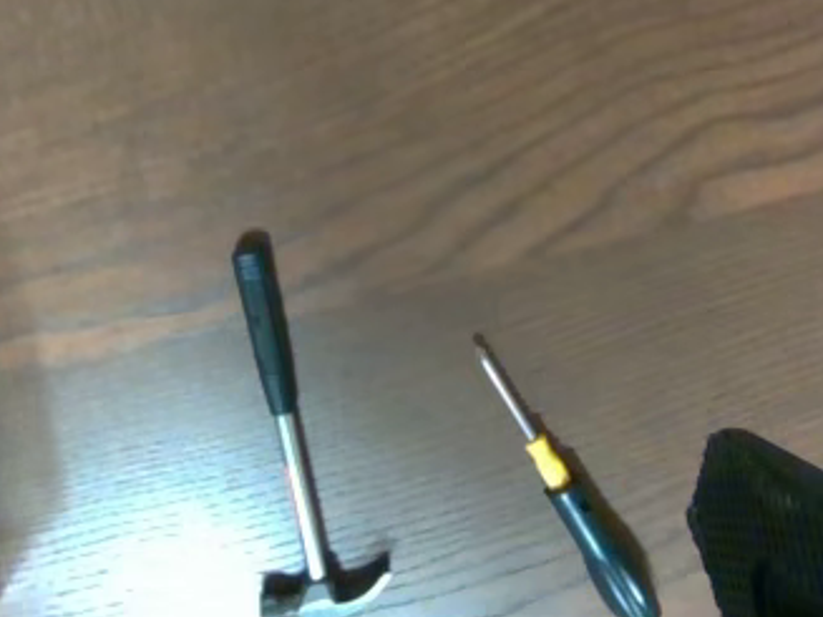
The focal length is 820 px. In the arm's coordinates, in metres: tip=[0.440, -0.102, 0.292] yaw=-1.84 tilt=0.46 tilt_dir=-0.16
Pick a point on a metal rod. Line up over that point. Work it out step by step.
Metal rod: pixel (295, 457)
Where the gripper would land: (334, 287)
Offset right in the picture: about -0.018 m
Offset up in the picture: about -0.083 m
Picture right, in the arm's axes = (cos(yaw), sin(yaw)) = (cos(-1.84), sin(-1.84)) = (-0.266, -0.964)
Picture up, in the arm's axes = (-sin(yaw), cos(yaw)) = (0.964, -0.266)
Move = offset right * picture right + offset up * picture up = -0.018 * (-0.266, -0.964) + (-0.083) * (0.964, -0.266) = (-0.075, 0.039) m
Target = tip + move = (0.440, -0.102) + (-0.075, 0.039) = (0.365, -0.063) m
Distance to move = sqrt((-0.075)^2 + 0.039^2) = 0.085 m
Lined up before moving (within 0.02 m)? 0.085 >= 0.02, so no
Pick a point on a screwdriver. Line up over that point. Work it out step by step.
Screwdriver: pixel (610, 557)
Where the gripper would land: (334, 287)
Offset right in the picture: about 0.129 m
Offset up in the picture: about -0.123 m
Picture right, in the arm's axes = (cos(yaw), sin(yaw)) = (cos(-1.84), sin(-1.84)) = (-0.266, -0.964)
Picture up, in the arm's axes = (-sin(yaw), cos(yaw)) = (0.964, -0.266)
Move = offset right * picture right + offset up * picture up = 0.129 * (-0.266, -0.964) + (-0.123) * (0.964, -0.266) = (-0.153, -0.092) m
Target = tip + move = (0.440, -0.102) + (-0.153, -0.092) = (0.287, -0.194) m
Distance to move = sqrt((-0.153)^2 + (-0.092)^2) = 0.179 m
Lined up before moving (within 0.02 m)? 0.179 >= 0.02, so no
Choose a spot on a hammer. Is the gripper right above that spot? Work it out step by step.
Hammer: pixel (318, 595)
Where the gripper would land: (334, 287)
Offset right in the picture: about -0.006 m
Offset up in the picture: about -0.148 m
Picture right, in the arm's axes = (cos(yaw), sin(yaw)) = (cos(-1.84), sin(-1.84)) = (-0.266, -0.964)
Picture up, in the arm's axes = (-sin(yaw), cos(yaw)) = (0.964, -0.266)
Move = offset right * picture right + offset up * picture up = -0.006 * (-0.266, -0.964) + (-0.148) * (0.964, -0.266) = (-0.141, 0.045) m
Target = tip + move = (0.440, -0.102) + (-0.141, 0.045) = (0.299, -0.057) m
Distance to move = sqrt((-0.141)^2 + 0.045^2) = 0.148 m
Lined up (within 0.02 m)? 0.148 >= 0.02, so no
